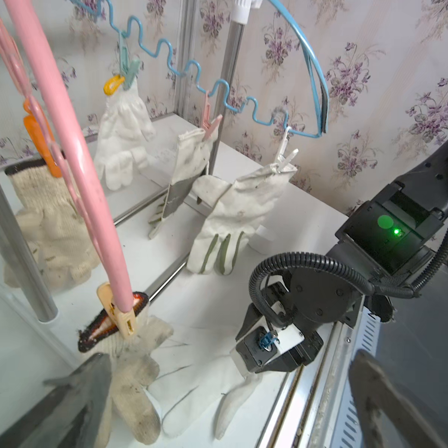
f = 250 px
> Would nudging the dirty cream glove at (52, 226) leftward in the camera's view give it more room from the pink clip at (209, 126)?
yes
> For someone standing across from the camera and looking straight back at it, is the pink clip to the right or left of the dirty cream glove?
left
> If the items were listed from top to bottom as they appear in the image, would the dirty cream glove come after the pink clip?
yes
